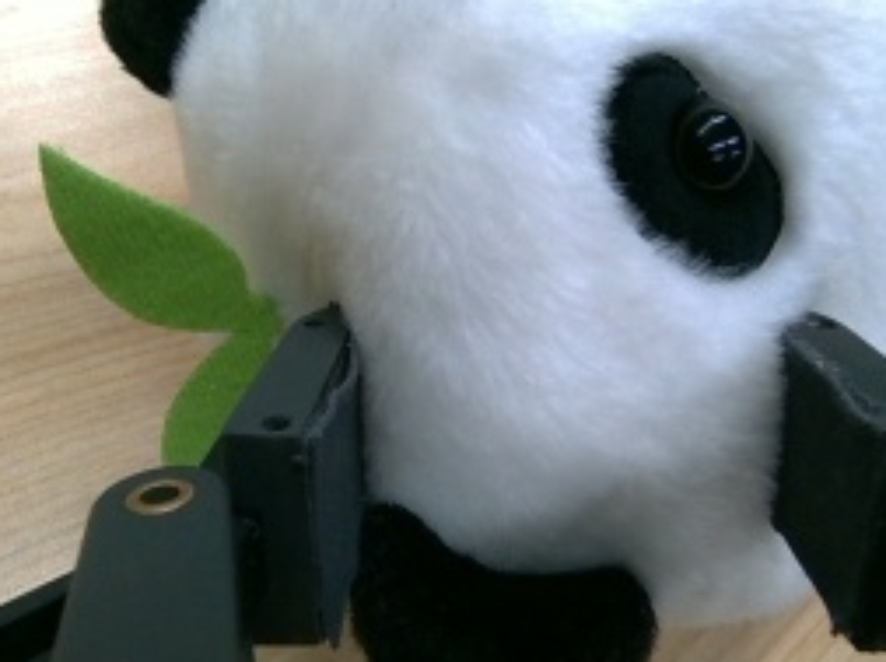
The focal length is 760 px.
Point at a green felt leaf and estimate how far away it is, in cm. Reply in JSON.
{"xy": [152, 253], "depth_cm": 10.8}
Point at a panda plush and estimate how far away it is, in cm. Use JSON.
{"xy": [593, 148], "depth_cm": 8.1}
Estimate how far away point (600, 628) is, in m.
0.085
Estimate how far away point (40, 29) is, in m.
0.184
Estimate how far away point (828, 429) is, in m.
0.074
